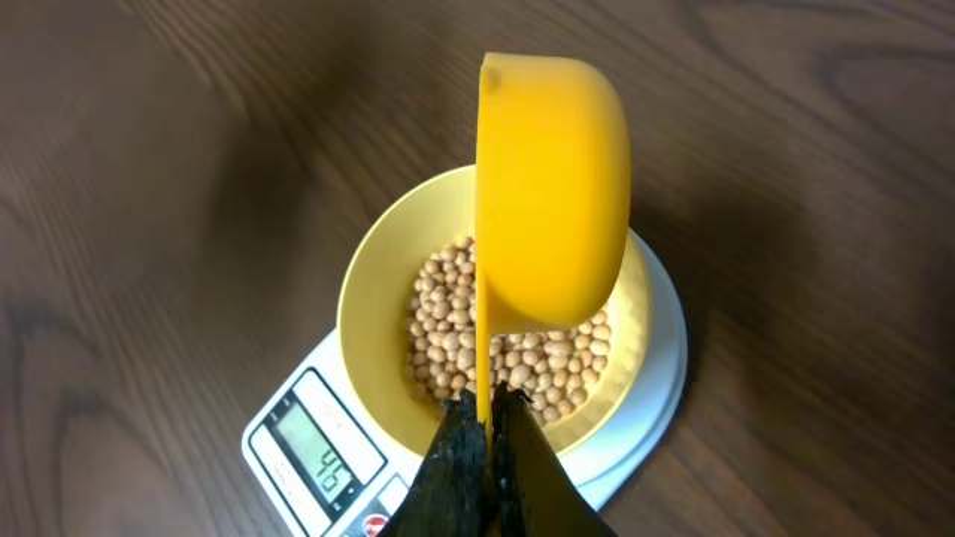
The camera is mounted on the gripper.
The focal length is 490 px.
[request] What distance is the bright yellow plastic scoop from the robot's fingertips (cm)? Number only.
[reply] 4.8
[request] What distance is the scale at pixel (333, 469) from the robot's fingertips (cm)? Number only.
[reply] 17.1
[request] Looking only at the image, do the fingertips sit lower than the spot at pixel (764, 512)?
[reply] no
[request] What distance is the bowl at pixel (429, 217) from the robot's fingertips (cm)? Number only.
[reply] 13.3
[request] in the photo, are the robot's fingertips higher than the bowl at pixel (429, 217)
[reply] no
